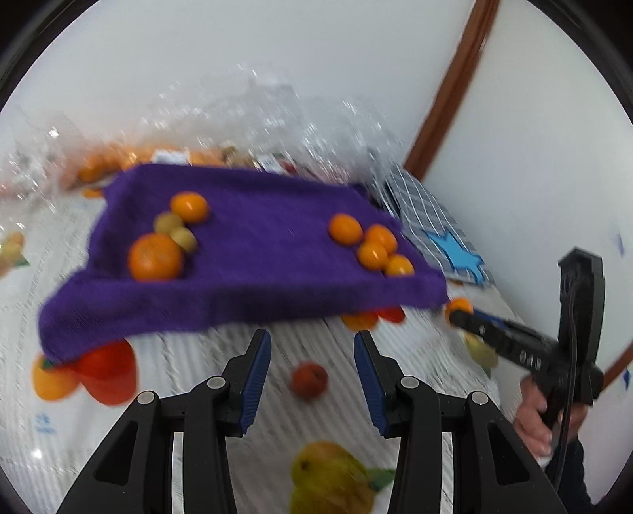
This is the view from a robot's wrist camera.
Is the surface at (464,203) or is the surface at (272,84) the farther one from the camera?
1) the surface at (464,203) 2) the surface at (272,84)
1
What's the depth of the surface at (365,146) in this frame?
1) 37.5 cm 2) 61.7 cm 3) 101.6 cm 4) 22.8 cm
1
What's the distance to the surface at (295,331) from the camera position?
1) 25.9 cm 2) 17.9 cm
2
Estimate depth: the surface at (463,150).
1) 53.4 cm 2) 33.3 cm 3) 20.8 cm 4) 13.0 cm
1
